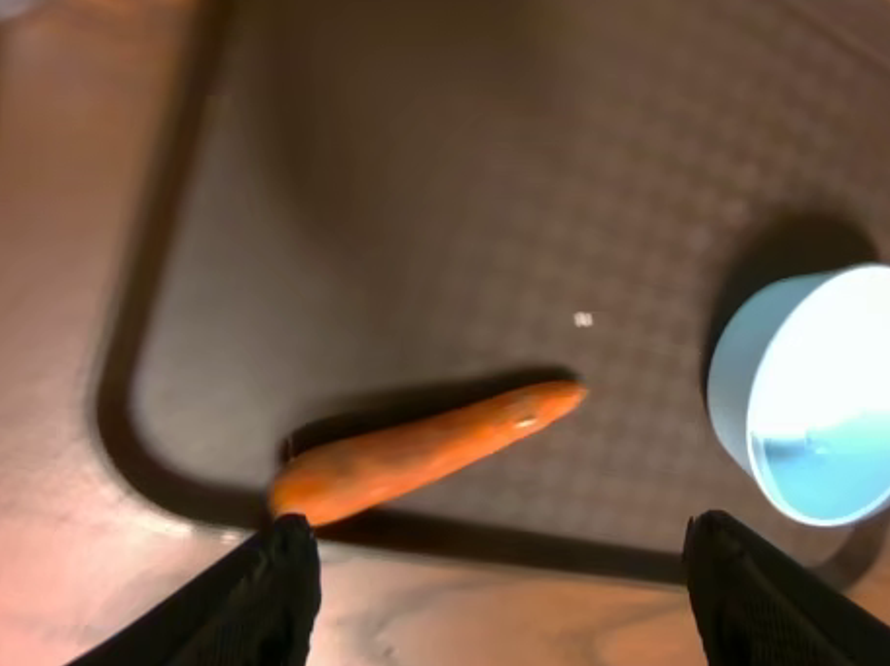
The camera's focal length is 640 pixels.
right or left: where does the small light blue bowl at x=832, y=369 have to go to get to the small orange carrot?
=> left
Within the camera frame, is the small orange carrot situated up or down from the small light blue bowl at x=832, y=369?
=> down
